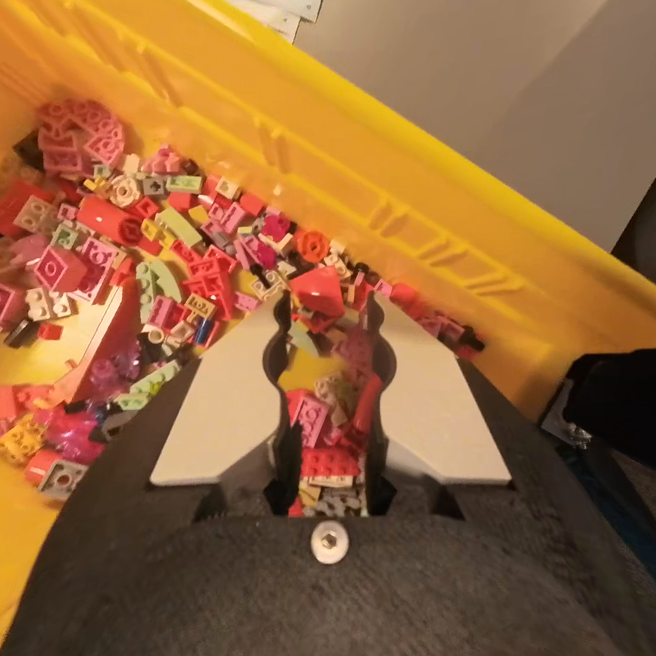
Range to point column 451, row 223? -> 95 millimeters
Could you estimate how far the bricks at pixel column 129, row 261 is from the camera? -> 162 millimeters
Give me the depth of the yellow bin at pixel column 365, row 147. -> 84 millimeters
If you stretched a string from the bricks at pixel column 129, row 261 straight to point column 235, row 58, how long would it be? -> 118 millimeters
